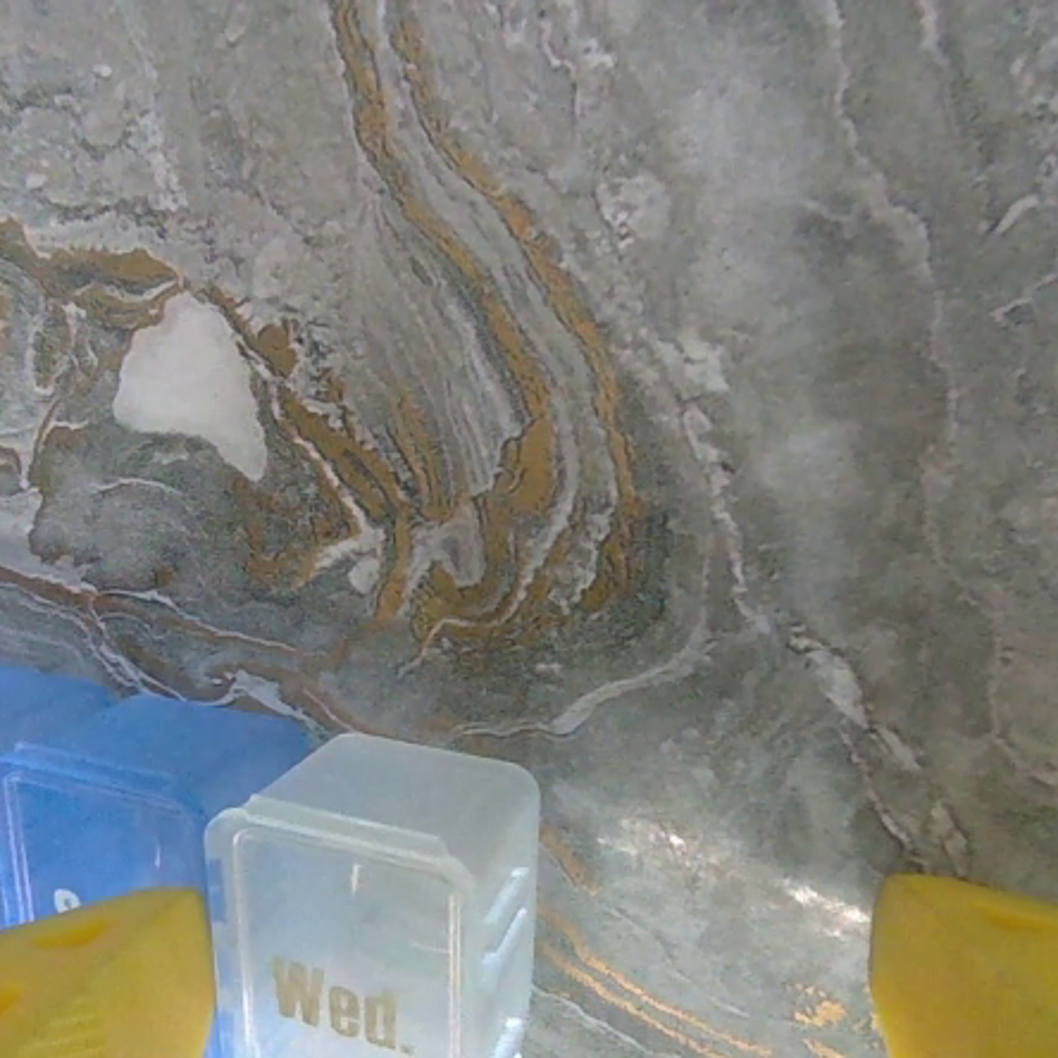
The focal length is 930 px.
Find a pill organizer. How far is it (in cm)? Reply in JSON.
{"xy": [372, 880], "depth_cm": 8.5}
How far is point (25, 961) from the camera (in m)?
0.074
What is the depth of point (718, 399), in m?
0.087
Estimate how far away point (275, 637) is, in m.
0.110
